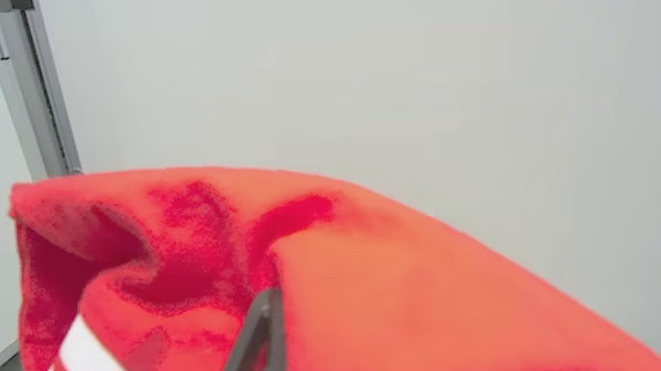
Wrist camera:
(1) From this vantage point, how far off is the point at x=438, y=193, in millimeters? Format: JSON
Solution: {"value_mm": 681}
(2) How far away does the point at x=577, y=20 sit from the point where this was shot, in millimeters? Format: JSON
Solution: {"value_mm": 570}
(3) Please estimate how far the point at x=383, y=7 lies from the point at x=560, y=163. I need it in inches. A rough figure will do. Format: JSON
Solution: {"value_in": 10}
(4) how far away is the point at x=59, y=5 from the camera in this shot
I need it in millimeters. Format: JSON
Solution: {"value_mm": 748}
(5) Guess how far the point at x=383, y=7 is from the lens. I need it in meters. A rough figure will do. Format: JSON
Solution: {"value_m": 0.62}
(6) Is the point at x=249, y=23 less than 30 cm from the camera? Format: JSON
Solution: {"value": false}
